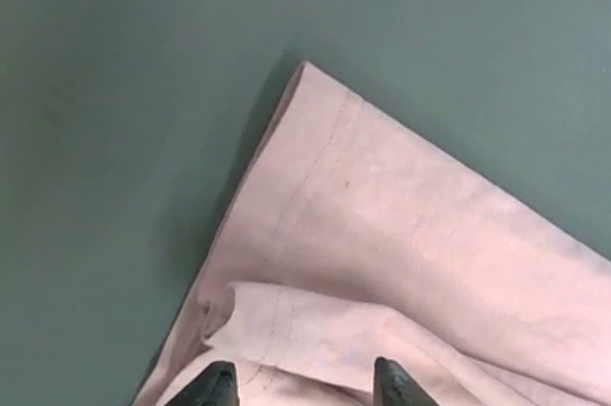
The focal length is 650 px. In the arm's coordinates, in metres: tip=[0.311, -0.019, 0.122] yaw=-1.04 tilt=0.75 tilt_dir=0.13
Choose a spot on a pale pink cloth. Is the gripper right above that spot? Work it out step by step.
Pale pink cloth: pixel (362, 248)
Going straight down, the gripper lands at: (228, 308)
Gap right in the image ~ 0.061 m
Gap up in the image ~ 0.014 m
Image right, in the arm's axes = (cos(yaw), sin(yaw)) = (cos(-1.04), sin(-1.04)) = (0.506, -0.862)
Image up, in the arm's axes = (-sin(yaw), cos(yaw)) = (0.862, 0.506)
Move = gap right * image right + gap up * image up = 0.061 * (0.506, -0.862) + 0.014 * (0.862, 0.506) = (0.043, -0.045) m
Goal = tip + move = (0.311, -0.019) + (0.043, -0.045) = (0.354, -0.064) m
Distance to move = sqrt(0.043**2 + (-0.045)**2) = 0.062 m
Lined up (within 0.02 m)? 0.062 >= 0.02, so no
